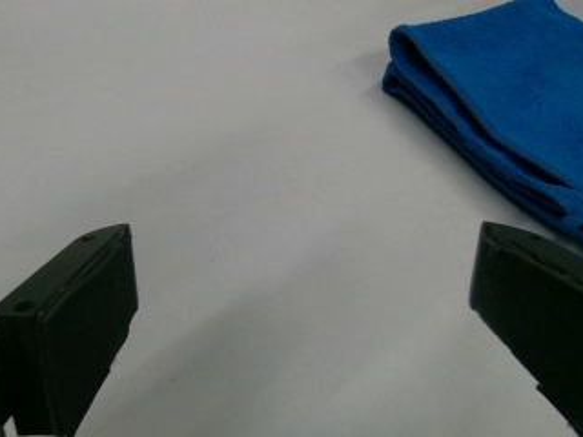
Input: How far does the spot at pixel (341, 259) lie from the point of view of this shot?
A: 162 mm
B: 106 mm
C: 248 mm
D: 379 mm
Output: A: 162 mm
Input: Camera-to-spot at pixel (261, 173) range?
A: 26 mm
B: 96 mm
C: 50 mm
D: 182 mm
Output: D: 182 mm
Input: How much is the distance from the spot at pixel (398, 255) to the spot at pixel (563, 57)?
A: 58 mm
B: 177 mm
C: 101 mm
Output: B: 177 mm
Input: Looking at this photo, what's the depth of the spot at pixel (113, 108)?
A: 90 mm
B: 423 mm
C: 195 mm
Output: C: 195 mm
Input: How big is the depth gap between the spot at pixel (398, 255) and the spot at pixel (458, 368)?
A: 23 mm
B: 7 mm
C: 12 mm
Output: A: 23 mm
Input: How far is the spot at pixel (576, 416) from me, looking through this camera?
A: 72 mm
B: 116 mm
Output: A: 72 mm
